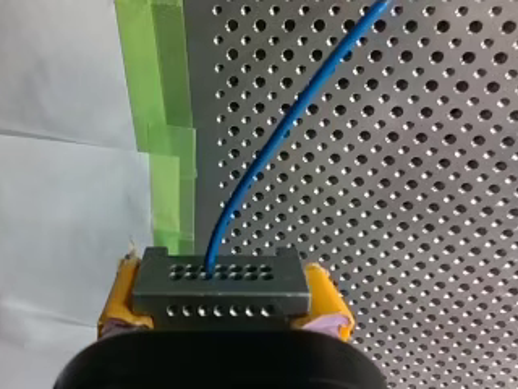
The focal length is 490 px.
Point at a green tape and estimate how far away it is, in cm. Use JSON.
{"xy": [148, 20], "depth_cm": 35.5}
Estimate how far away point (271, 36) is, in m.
0.345
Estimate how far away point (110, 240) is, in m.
0.483
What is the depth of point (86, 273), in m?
0.518
